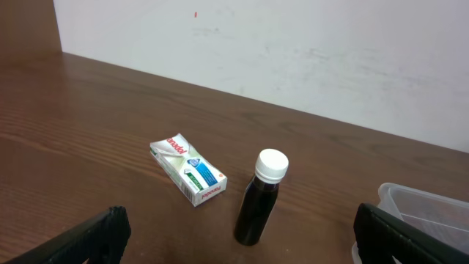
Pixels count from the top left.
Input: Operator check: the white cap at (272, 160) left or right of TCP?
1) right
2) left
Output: 1
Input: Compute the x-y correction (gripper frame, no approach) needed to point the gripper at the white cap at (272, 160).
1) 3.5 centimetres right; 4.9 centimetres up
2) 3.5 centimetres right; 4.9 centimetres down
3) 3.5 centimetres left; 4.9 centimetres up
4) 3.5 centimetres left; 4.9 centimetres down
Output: 2
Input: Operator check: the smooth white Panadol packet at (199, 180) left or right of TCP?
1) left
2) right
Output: 1
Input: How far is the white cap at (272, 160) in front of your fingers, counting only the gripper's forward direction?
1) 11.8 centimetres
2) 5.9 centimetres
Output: 1
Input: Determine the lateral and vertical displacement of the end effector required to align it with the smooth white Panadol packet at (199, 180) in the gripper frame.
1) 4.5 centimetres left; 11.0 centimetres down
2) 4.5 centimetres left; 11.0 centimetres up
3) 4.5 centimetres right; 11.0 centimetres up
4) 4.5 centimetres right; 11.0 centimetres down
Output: 1
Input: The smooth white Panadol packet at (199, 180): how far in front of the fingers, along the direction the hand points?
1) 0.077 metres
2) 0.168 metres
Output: 2
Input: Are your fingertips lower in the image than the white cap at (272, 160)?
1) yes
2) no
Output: 1
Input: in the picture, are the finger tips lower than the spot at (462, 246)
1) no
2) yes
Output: 1
